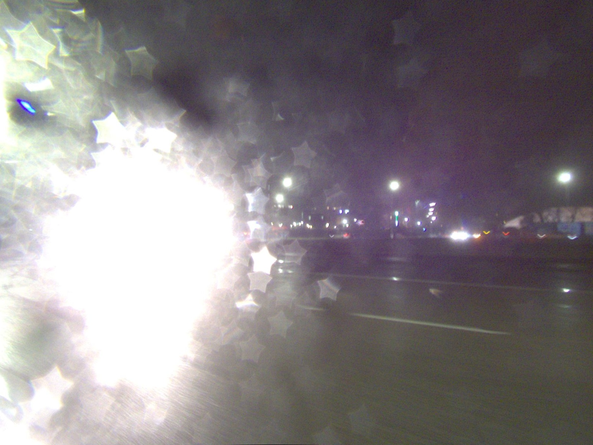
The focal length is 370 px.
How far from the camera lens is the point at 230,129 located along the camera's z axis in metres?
2.43

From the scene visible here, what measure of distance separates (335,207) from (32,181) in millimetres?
57625

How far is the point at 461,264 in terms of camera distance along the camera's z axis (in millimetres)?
13370

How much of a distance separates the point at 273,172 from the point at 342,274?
16800mm

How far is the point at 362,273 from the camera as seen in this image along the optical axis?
38.3 ft

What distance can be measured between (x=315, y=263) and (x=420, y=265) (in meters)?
4.12

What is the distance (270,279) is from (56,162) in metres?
19.6

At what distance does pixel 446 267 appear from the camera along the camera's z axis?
13.2 meters

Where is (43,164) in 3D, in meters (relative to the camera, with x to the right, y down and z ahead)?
(-15.79, -3.52, 22.22)

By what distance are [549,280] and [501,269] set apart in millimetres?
2494

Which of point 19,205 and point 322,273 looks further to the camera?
point 19,205

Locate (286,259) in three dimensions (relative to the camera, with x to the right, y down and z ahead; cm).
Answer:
(-49, 175, 1802)

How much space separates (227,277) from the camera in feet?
36.0

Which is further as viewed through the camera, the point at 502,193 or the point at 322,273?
the point at 502,193

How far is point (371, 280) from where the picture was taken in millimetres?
10127

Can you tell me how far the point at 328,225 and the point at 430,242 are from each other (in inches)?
1779

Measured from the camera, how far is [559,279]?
399 inches

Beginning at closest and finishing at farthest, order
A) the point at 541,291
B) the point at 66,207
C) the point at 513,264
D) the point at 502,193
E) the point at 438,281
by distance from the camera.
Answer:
the point at 541,291 → the point at 438,281 → the point at 513,264 → the point at 502,193 → the point at 66,207

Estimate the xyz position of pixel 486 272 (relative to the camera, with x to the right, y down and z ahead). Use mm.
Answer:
(5842, 1485, 11754)

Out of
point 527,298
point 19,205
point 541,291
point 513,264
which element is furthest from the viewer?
point 19,205

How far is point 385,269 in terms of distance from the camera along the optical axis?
12527mm

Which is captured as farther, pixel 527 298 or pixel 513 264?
pixel 513 264

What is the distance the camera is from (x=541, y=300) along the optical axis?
290 inches
